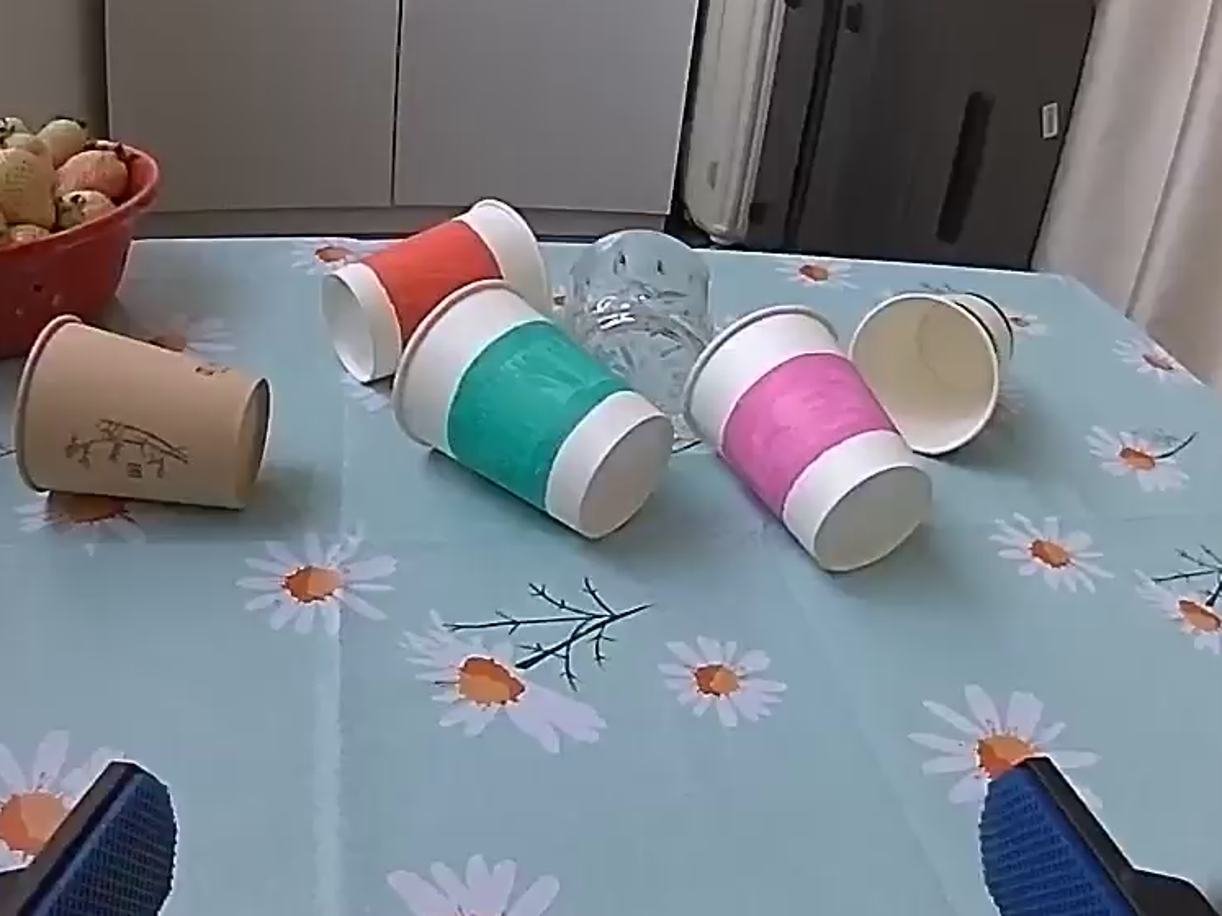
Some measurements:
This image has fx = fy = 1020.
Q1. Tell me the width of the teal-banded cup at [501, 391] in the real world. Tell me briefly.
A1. For the teal-banded cup at [501, 391], the width is 60 millimeters.

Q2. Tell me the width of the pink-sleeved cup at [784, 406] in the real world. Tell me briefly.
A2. For the pink-sleeved cup at [784, 406], the width is 60 millimeters.

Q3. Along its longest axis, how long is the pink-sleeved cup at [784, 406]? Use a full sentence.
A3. In the real world, the longest dimension of the pink-sleeved cup at [784, 406] is about 110 millimeters.

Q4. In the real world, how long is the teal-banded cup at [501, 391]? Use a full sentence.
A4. The length of the teal-banded cup at [501, 391] is about 108 millimeters.

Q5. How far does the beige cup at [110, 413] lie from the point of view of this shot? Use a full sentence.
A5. The image puts the beige cup at [110, 413] at a depth of 336 millimeters.

